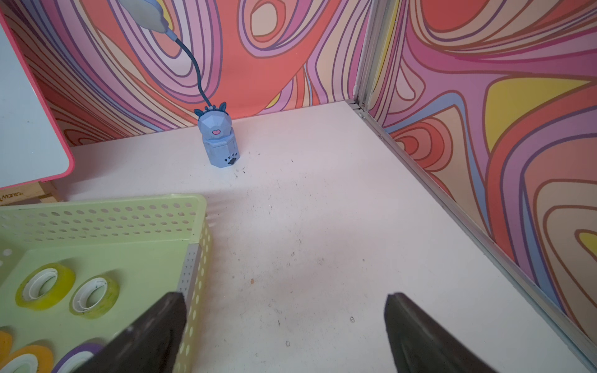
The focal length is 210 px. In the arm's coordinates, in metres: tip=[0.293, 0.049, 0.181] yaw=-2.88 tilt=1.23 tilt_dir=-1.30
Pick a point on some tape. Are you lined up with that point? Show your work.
Tape: pixel (102, 281)
Going straight down, the gripper lands at: (292, 360)
Offset right in the picture: about -0.241 m
Offset up in the picture: about 0.070 m
Picture right, in the arm's axes = (cos(yaw), sin(yaw)) = (cos(-2.88), sin(-2.88)) = (-0.966, -0.259)
Picture up, in the arm's axes = (-sin(yaw), cos(yaw)) = (0.259, -0.966)
Move = offset right * picture right + offset up * picture up = -0.241 * (-0.966, -0.259) + 0.070 * (0.259, -0.966) = (0.251, -0.005) m
Target = tip + move = (0.293, 0.049) + (0.251, -0.005) = (0.544, 0.044) m
Distance to move = sqrt(0.251^2 + (-0.005)^2) = 0.251 m
Lined up (within 0.02 m)? 0.251 >= 0.02, so no
